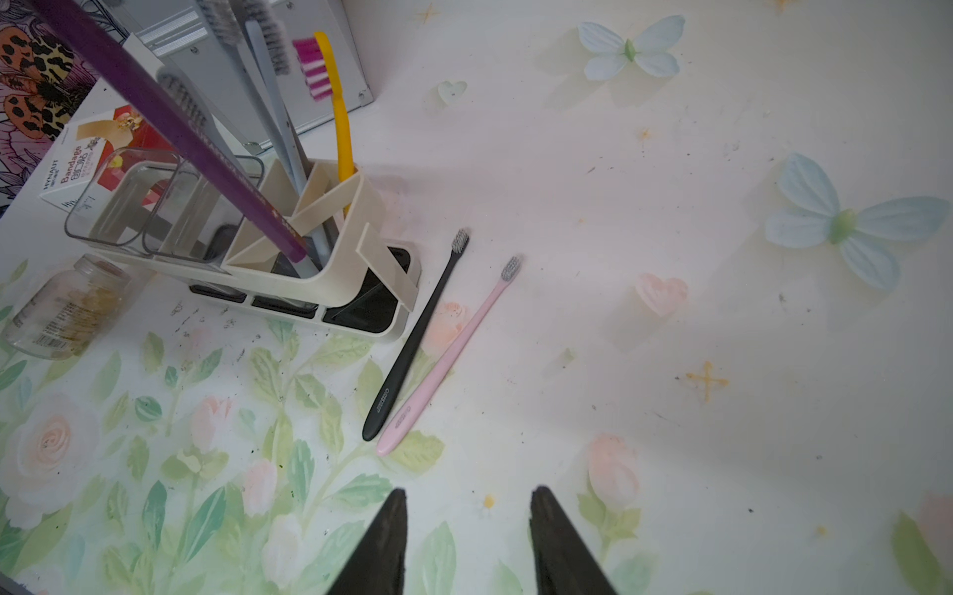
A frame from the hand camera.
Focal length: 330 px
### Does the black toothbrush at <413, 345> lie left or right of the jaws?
left

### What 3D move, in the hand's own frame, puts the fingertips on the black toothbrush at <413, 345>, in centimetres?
5 left; 6 down; 18 forward

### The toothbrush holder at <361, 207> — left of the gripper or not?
yep

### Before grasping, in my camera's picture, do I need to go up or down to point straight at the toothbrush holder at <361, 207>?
up

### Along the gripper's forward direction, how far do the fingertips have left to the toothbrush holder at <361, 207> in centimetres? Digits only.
15

